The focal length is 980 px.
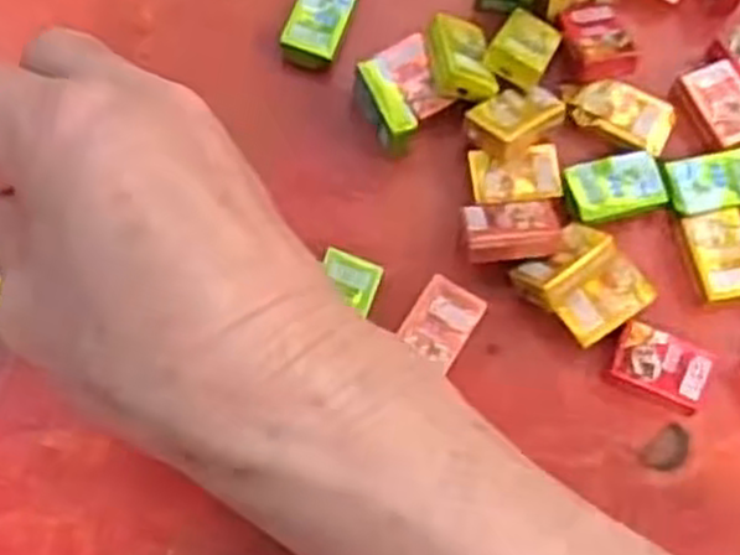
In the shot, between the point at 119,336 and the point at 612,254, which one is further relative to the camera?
the point at 612,254

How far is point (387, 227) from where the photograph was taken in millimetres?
279

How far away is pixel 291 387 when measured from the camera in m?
0.191

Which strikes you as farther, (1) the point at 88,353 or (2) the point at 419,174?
(2) the point at 419,174

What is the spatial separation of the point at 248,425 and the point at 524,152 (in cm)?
13.1

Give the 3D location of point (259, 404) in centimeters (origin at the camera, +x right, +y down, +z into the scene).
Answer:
(-2.1, 2.5, 18.9)

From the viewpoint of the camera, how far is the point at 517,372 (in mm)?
269

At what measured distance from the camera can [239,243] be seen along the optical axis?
0.663ft

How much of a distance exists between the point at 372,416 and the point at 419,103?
0.122 meters

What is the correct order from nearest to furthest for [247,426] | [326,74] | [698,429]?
[247,426], [698,429], [326,74]

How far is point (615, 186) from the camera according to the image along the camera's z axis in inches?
11.01

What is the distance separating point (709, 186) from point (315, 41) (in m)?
0.120

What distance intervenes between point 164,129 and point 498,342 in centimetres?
11.4

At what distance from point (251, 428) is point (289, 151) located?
0.119 m

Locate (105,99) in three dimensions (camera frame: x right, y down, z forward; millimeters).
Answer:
(-54, -37, 198)

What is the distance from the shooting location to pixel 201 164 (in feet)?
0.677

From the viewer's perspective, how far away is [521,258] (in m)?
0.268

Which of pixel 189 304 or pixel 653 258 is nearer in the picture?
pixel 189 304

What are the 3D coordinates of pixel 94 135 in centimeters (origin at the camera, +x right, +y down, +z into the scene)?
(-5.6, -2.9, 19.5)

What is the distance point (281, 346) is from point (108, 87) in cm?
6.5

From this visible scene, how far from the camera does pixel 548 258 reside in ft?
0.879

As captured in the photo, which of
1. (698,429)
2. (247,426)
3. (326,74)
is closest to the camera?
(247,426)

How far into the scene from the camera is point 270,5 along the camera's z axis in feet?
0.997
